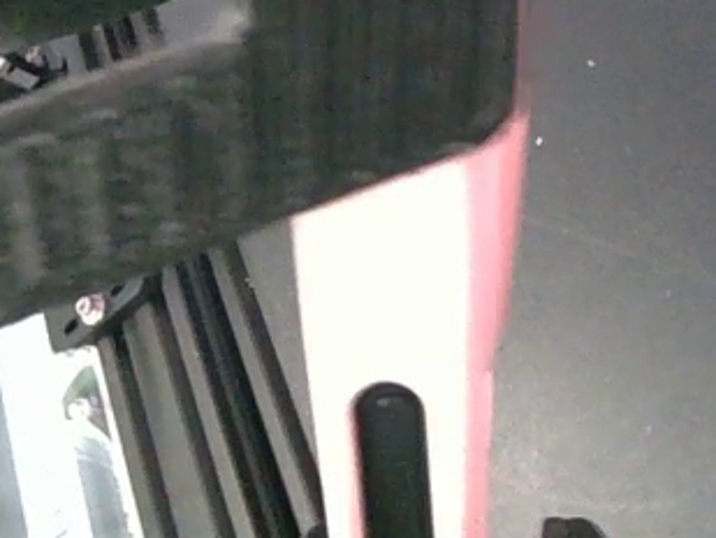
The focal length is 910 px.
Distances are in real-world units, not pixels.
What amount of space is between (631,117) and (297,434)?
0.592 ft

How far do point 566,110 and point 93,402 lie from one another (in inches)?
10.33

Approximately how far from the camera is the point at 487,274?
64 millimetres

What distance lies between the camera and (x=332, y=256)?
6.3 centimetres

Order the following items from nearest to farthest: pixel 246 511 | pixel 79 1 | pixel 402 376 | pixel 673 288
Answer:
pixel 402 376
pixel 79 1
pixel 673 288
pixel 246 511

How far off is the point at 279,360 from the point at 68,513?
5.35 inches

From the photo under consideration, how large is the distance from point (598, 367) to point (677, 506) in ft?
0.17

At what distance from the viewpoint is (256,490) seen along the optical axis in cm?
37.9

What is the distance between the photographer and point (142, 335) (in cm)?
43.5

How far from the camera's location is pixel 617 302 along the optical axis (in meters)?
0.30

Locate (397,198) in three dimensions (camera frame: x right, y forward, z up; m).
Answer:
(0.003, 0.061, 0.005)

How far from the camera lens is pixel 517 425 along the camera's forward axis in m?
0.31

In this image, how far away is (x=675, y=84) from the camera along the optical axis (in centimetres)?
30.5

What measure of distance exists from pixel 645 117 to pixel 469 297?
0.882ft

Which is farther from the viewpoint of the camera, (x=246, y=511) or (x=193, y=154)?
(x=246, y=511)

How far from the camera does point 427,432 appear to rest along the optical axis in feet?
0.23

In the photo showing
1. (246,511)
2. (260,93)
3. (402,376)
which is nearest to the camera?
(260,93)

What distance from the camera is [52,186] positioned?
47 millimetres

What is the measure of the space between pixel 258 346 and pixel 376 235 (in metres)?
0.34

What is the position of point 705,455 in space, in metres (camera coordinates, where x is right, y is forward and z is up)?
(0.107, 0.273, -0.058)

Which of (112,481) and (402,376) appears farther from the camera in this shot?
(112,481)

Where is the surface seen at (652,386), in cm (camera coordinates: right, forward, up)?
(9.5, 28.8, -3.8)

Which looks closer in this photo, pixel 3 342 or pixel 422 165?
pixel 422 165
